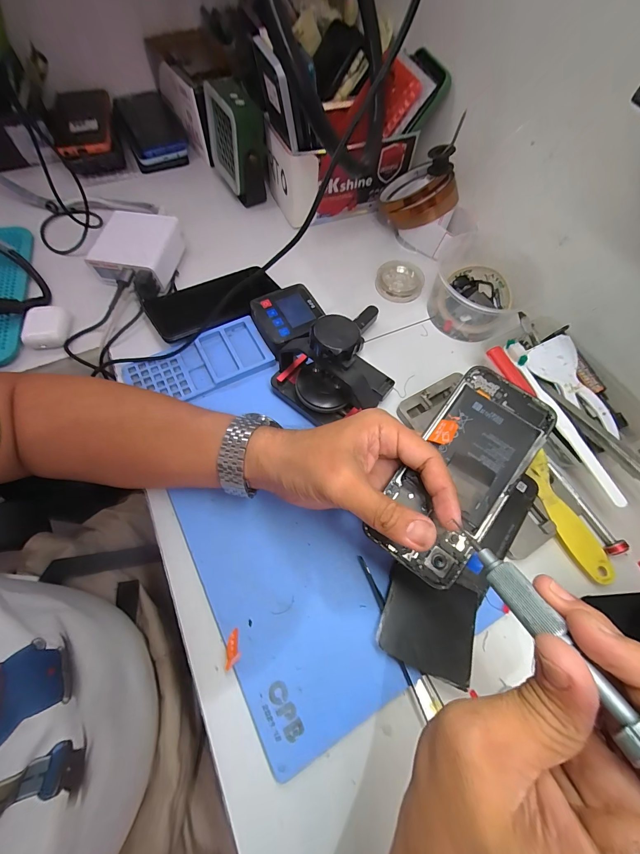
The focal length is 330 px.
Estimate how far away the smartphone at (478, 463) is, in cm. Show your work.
Opposite edges: (519, 388), (398, 561)
Real span across the line of sight ≈ 15.4 cm
Apparent span = √((519 − 398)² + (561 − 388)²) = 211 px
Depth = focal length × real span ÷ apparent span = 330 × 15.4 ÷ 211 = 24.1 cm
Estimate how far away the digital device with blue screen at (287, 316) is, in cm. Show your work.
Opposite edges: (259, 333), (312, 296)
Real span across the line of sight ≈ 7.3 cm
Apparent span = √((312 − 259)² + (333 − 296)²) = 65 px
Depth = focal length × real span ÷ apparent span = 330 × 7.3 ÷ 65 = 37.1 cm
